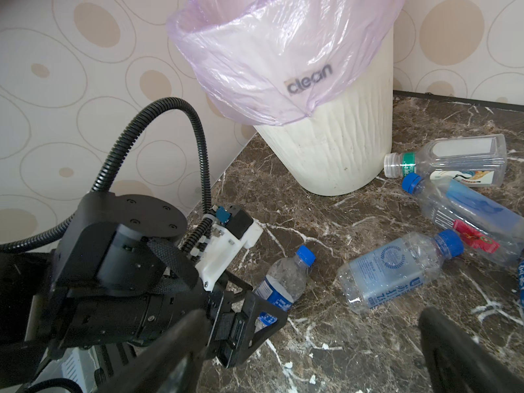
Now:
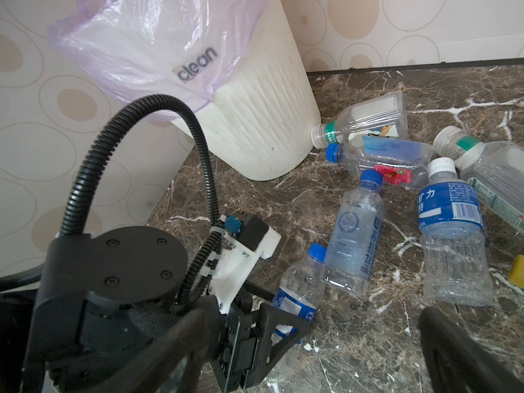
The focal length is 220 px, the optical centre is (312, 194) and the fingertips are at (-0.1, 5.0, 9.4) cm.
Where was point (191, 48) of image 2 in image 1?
[313, 64]
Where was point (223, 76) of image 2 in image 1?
[331, 94]
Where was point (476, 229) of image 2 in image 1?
out of view
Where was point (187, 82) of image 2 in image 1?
[293, 94]
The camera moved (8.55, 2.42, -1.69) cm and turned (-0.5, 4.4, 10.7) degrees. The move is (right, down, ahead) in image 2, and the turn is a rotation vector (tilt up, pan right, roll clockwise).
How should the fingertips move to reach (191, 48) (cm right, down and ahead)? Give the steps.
In image 1: (313, 64)
Lens distortion: small
Corrected for the turn = (313, 64) rotated by (0.5, -4.4, -10.7) degrees = (271, 64)
Parallax in x = 271 - 191 = 80 px
Pixels from centre = 271 - 312 = -41 px
Depth = (focal length × move right - pixels from centre × move ahead) / parallax = (220 × 8.55 - (-41) × (-1.69)) / 80 = (1881 - 69.29) / 80 = 1811.71 / 80 = 22.6 cm
Right of the camera ≈ -12.5 cm
Down from the camera ≈ -14.0 cm
From the fingertips = (right, down, depth) - fingertips = (-12.5, -14.0, 22.6) - (-0.1, 5.0, 9.4) = (-12.4, -19.0, 13.2) cm
Between the fingers? no
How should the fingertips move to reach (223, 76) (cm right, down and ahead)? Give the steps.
In image 1: (331, 94)
Lens distortion: small
Corrected for the turn = (331, 94) rotated by (0.5, -4.4, -10.7) degrees = (295, 92)
Parallax in x = 295 - 223 = 72 px
Pixels from centre = 295 - 312 = -17 px
Depth = (focal length × move right - pixels from centre × move ahead) / parallax = (220 × 8.55 - (-17) × (-1.69)) / 72 = (1881 - 28.73) / 72 = 1852.27 / 72 = 25.7 cm
Right of the camera ≈ -10.4 cm
Down from the camera ≈ -12.9 cm
From the fingertips = (right, down, depth) - fingertips = (-10.4, -12.9, 25.7) - (-0.1, 5.0, 9.4) = (-10.3, -17.9, 16.3) cm
Between the fingers? no
